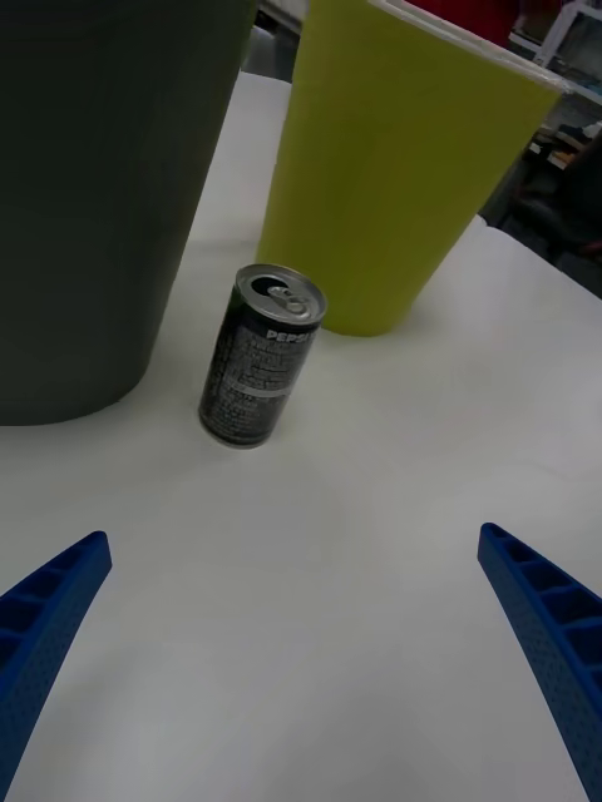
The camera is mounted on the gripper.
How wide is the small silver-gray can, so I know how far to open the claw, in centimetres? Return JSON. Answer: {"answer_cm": 5.0}
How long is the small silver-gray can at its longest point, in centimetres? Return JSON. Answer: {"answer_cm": 11.5}
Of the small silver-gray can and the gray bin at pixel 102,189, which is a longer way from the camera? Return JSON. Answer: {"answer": "small silver-gray can"}
